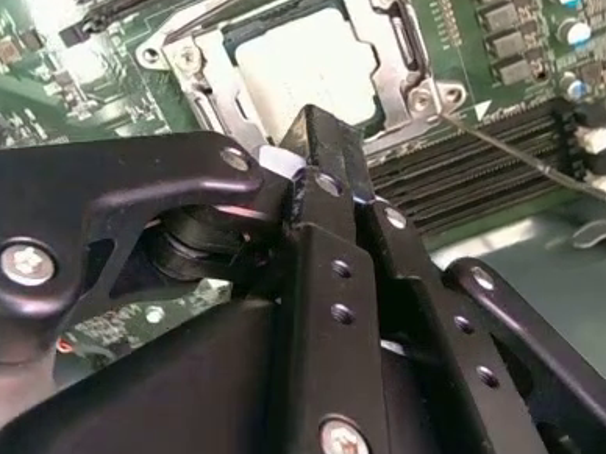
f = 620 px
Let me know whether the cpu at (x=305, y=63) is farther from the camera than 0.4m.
nope

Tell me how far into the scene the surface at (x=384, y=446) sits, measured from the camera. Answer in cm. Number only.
6.7

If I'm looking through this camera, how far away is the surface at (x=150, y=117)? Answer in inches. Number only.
8.8

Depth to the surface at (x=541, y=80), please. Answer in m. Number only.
0.227

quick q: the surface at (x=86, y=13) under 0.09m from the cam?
nope

